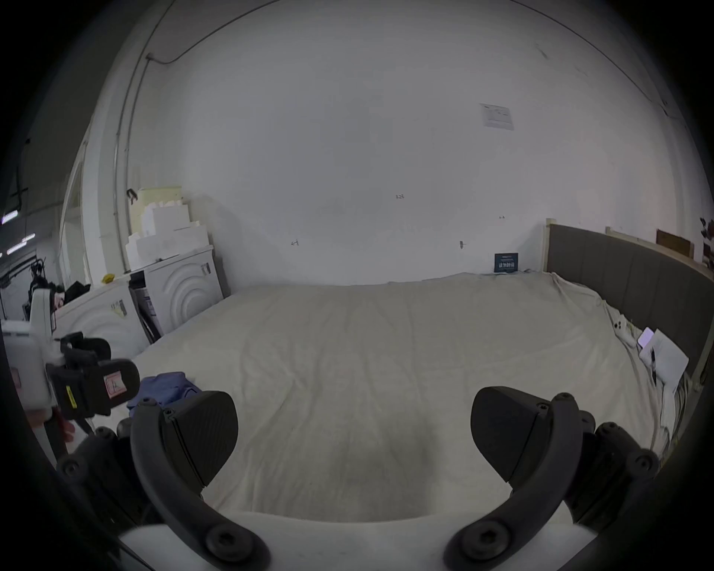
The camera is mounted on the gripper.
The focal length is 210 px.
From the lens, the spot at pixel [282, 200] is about 1167 mm away.
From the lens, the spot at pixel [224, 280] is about 1411 mm away.
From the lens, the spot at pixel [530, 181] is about 907 mm away.
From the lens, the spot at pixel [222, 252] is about 1337 mm away.
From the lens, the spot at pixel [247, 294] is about 1165 mm away.
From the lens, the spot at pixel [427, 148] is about 965 mm away.
